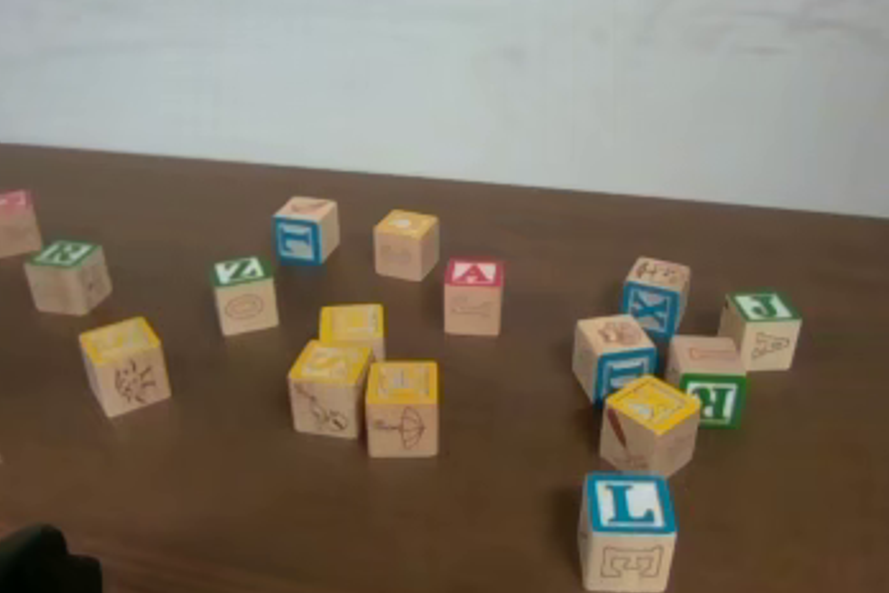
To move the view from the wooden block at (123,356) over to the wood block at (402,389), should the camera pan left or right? right
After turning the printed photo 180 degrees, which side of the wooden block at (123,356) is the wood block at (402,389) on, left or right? left
